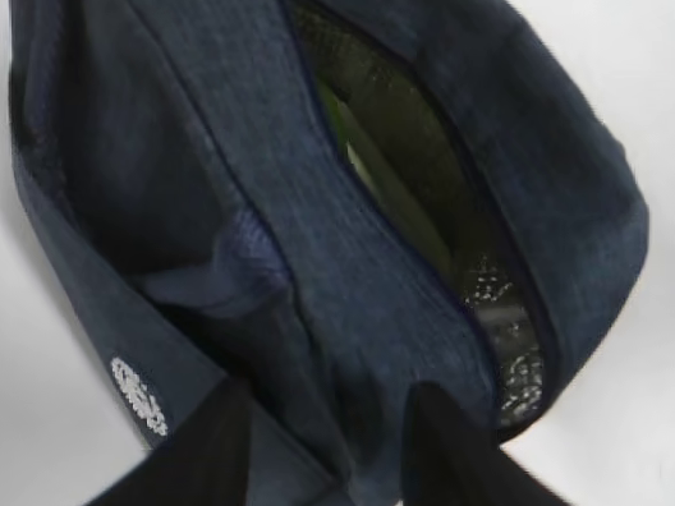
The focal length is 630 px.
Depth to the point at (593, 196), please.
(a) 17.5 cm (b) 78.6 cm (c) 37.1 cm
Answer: a
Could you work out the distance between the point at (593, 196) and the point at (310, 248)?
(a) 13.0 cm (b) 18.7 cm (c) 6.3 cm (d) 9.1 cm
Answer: d
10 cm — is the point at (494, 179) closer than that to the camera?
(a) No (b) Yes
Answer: a
